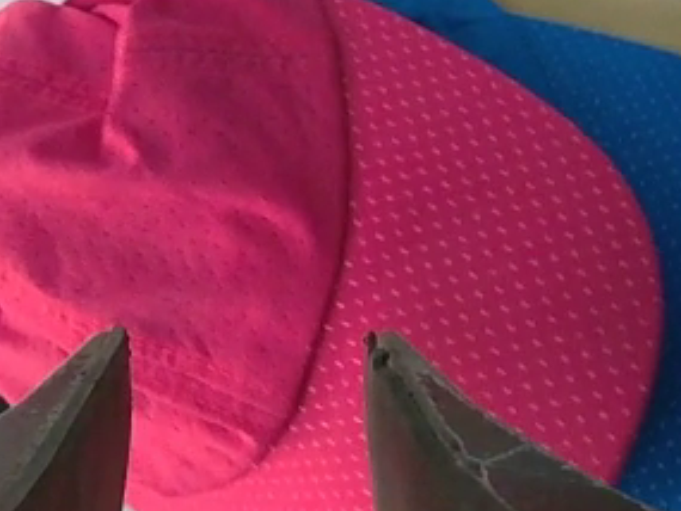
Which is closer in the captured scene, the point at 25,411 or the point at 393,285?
the point at 25,411

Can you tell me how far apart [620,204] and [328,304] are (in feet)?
0.225

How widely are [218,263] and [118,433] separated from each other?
3.82 inches

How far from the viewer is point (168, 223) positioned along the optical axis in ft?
0.719

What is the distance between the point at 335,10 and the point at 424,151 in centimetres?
4.5

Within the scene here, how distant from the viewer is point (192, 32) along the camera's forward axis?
0.703ft

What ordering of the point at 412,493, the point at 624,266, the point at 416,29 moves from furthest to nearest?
the point at 416,29 > the point at 624,266 > the point at 412,493

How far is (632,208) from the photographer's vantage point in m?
0.213

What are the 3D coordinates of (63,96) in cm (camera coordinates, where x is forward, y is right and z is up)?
(23.1, -7.0, 4.0)

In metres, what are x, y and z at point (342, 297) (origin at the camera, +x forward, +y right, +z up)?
(0.218, 0.000, -0.010)

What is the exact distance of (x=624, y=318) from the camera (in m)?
0.209

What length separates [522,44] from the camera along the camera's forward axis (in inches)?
10.26

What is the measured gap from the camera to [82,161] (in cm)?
22.3

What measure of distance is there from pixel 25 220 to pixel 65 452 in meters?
0.135

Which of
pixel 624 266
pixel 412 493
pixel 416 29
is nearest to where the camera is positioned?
pixel 412 493

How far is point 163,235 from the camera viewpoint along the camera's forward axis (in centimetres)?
22.0

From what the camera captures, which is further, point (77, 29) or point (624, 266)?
point (77, 29)

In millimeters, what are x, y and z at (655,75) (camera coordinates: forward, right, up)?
(251, 82, 47)

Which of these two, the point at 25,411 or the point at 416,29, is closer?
the point at 25,411

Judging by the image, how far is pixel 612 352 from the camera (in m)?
0.208

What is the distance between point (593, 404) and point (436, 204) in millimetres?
56

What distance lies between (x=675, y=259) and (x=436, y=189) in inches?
2.33

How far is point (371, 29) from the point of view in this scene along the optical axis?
0.759 feet
